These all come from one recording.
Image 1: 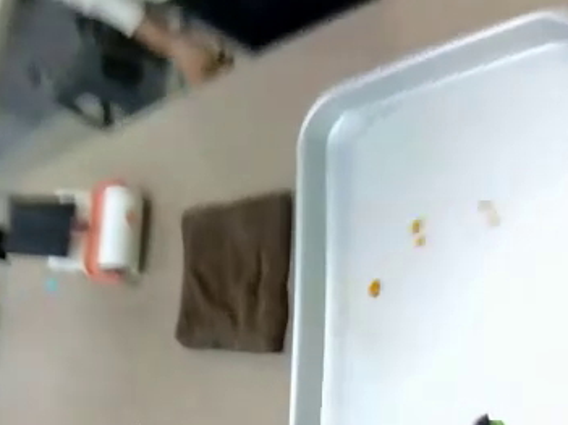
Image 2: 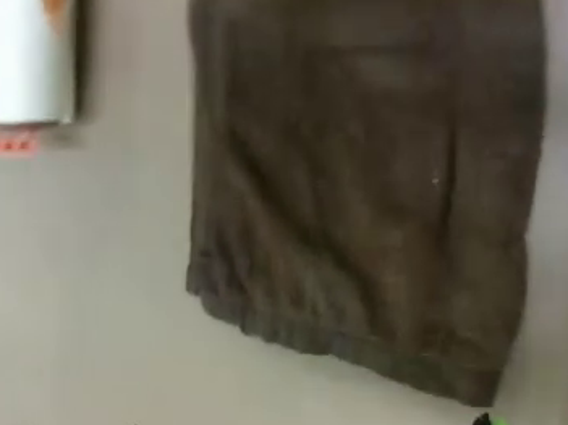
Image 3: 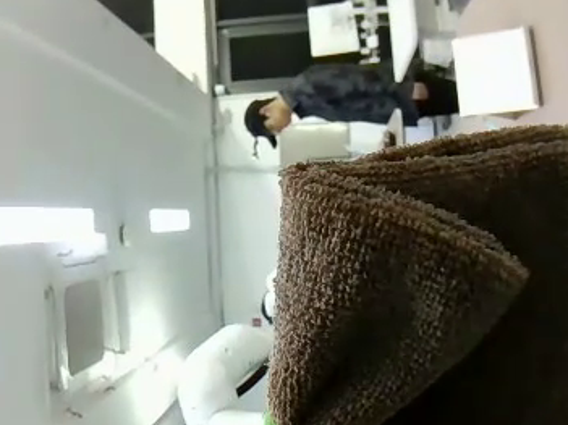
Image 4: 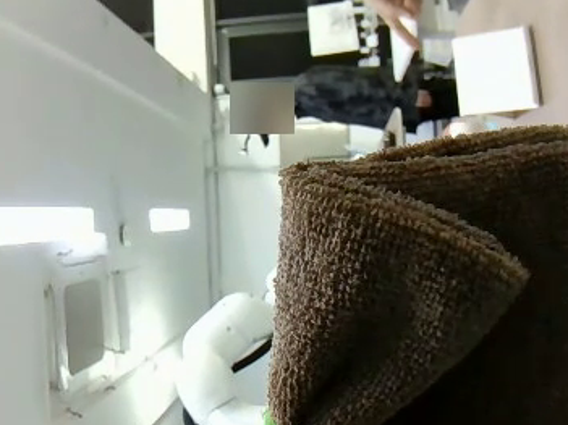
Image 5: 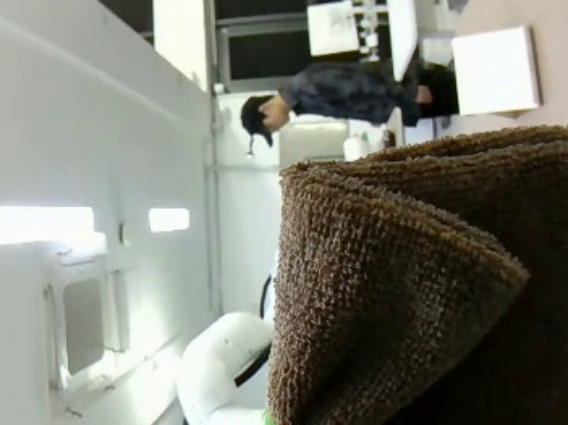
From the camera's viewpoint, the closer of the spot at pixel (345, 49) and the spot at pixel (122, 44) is the spot at pixel (122, 44).
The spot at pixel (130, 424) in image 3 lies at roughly 362.8 centimeters from the camera.
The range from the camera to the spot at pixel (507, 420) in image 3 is 12.3 centimeters.
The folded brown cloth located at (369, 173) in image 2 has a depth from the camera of 24.0 centimeters.
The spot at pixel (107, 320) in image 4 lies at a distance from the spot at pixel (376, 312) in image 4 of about 361.0 centimeters.
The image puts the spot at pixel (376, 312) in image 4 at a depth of 11.4 centimeters.
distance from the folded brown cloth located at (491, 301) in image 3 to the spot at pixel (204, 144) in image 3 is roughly 604.1 centimeters
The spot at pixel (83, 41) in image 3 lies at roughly 341.0 centimeters from the camera.
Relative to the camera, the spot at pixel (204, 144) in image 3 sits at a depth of 604.4 centimeters.
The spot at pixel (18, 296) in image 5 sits 254.2 centimeters from the camera.
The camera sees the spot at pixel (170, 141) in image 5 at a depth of 502.3 centimeters.
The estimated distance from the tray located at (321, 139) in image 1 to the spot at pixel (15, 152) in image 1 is 299.4 centimeters.
